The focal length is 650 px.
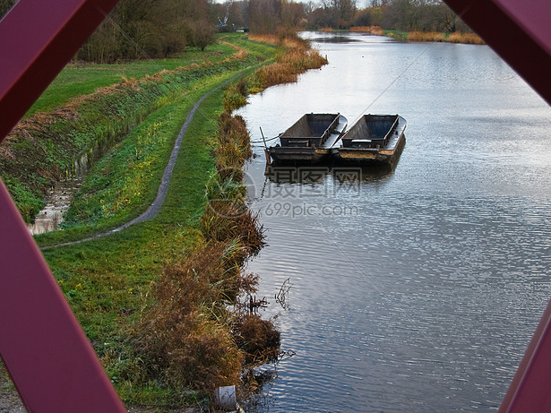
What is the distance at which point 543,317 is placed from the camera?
2.63 feet

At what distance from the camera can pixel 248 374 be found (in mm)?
7192

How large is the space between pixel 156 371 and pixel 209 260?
2.73m

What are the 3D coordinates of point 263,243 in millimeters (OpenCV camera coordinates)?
(-205, 645, 11480)

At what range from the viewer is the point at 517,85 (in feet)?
104

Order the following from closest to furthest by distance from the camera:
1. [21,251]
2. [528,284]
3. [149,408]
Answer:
[21,251]
[149,408]
[528,284]

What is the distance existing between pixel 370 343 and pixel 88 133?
12856 mm

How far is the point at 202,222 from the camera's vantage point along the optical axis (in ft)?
36.3

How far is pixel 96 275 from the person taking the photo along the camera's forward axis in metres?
8.37

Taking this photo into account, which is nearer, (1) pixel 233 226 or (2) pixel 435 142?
(1) pixel 233 226

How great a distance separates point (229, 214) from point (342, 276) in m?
2.66

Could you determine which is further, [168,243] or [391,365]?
[168,243]

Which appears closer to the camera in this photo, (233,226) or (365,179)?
(233,226)

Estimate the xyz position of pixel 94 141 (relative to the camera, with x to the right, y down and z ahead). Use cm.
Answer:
(-511, -185, 1846)

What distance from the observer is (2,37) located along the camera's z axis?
0.76 m

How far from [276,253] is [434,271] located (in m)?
2.65

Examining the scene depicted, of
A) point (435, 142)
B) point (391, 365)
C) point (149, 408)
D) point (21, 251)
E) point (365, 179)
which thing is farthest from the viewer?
point (435, 142)

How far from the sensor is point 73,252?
902 centimetres

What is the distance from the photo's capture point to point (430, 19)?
129 ft

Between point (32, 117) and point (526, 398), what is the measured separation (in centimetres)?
1706

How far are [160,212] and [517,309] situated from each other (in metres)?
6.02

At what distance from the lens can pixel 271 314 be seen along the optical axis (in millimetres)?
8908

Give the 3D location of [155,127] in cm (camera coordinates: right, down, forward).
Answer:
(-351, -230, 1905)
